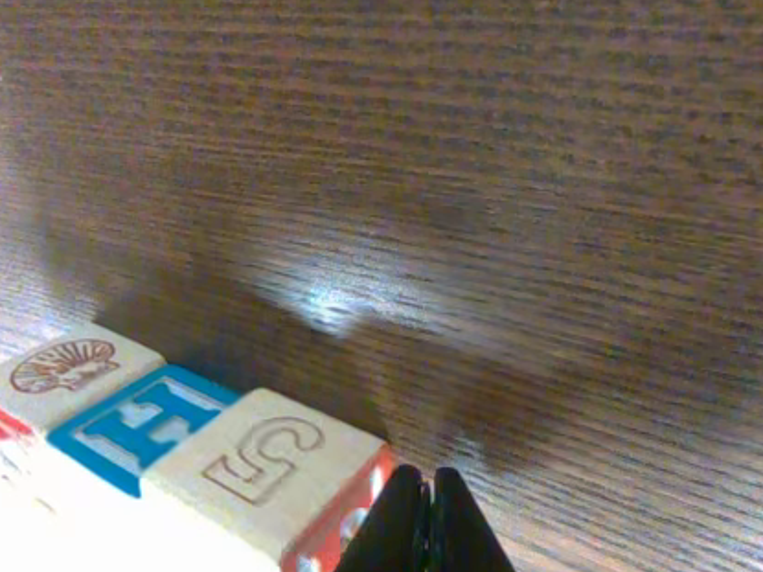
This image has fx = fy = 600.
Question: For the fingertips to meet the numbered block at [263, 490], what sideways, vertical and forward/back shift is required? Answer in centimeters.
Answer: Left by 2.5 centimeters, up by 0.1 centimeters, back by 0.0 centimeters.

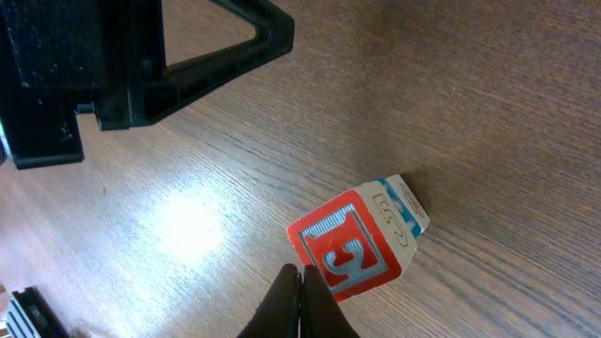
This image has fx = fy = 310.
Question: For the fingertips to meet the numbered block at [351, 238], what sideways, vertical and forward/back shift is required? Answer in centimeters.
Answer: Right by 1.7 centimeters, up by 1.0 centimeters, forward by 0.7 centimeters.

